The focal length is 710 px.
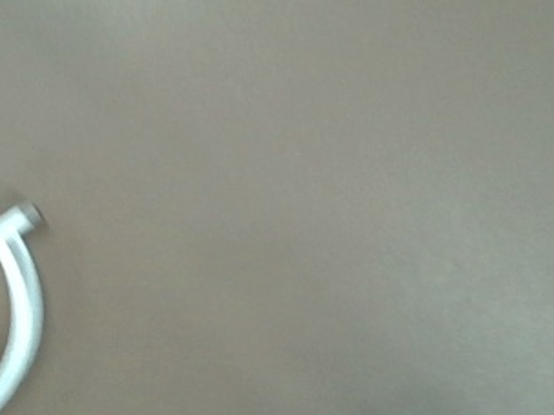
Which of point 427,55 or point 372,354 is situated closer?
point 427,55

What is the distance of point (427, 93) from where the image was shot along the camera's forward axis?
1.355 feet

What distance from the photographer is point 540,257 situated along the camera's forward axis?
43.3cm

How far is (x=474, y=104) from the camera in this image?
1.364 feet

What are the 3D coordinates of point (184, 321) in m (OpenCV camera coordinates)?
(-0.056, 0.069, 0.427)

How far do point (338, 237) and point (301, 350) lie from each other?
0.07 meters

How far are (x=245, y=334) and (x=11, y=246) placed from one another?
0.15 metres

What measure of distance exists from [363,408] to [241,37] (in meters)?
0.24

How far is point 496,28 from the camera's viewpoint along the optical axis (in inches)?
16.12

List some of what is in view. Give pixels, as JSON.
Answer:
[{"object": "ring", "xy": [24, 321]}]

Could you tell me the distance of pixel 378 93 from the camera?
411 mm

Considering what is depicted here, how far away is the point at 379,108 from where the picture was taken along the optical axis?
41.3cm

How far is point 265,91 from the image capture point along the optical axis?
1.337ft

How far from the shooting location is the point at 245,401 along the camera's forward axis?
1.434ft

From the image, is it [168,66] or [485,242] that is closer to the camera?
[168,66]

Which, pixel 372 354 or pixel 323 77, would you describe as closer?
pixel 323 77

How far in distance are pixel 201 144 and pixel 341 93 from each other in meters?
0.09

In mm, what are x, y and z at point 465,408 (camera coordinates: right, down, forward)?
(114, 123, 445)
